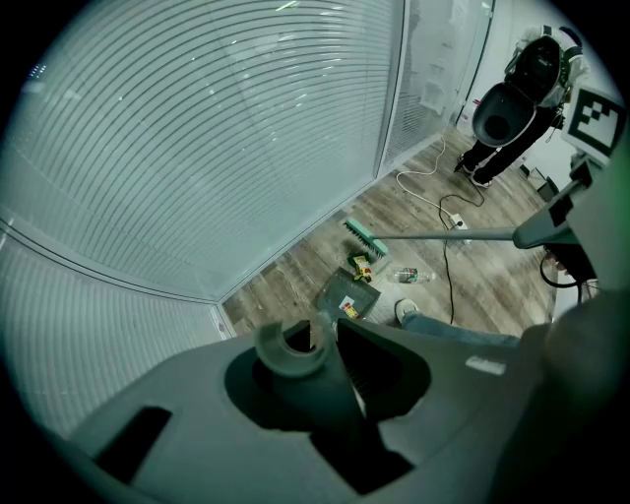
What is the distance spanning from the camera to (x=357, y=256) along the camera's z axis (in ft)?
2.472

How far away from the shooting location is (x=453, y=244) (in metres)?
0.705

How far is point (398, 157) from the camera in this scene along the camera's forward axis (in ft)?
3.030

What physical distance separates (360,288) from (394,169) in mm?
914

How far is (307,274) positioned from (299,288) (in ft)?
0.278

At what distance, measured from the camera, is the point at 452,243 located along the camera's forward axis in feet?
2.324

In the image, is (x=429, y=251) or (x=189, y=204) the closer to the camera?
(x=189, y=204)

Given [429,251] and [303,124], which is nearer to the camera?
[303,124]

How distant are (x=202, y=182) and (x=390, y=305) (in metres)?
0.851

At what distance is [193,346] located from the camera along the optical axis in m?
0.414

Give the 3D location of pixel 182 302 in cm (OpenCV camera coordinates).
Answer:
(-59.4, 23.0, 50.0)

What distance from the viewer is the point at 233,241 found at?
549mm

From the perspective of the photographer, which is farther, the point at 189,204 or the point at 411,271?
the point at 411,271

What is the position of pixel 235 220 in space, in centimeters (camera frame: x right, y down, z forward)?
(-29.2, -10.9, 48.5)

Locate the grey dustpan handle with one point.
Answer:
[287, 349]

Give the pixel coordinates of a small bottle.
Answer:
(406, 277)

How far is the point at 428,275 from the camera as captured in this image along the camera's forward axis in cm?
65.9

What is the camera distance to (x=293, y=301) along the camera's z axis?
2.316ft

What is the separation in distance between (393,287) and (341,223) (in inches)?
17.43
